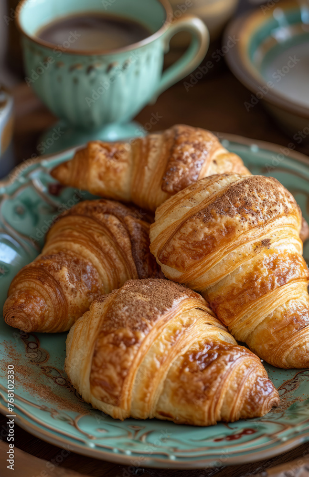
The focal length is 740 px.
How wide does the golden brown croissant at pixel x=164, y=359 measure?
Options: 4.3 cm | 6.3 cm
6.3 cm
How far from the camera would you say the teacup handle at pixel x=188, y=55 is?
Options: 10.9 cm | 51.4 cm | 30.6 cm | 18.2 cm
51.4 cm
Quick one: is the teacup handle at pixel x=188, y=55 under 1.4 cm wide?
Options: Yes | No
No
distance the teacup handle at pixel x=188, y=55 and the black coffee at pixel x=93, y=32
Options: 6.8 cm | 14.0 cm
6.8 cm
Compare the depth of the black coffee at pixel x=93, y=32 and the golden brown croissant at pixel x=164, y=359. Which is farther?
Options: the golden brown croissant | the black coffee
the black coffee
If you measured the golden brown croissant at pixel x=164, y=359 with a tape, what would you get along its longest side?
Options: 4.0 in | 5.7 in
4.0 in
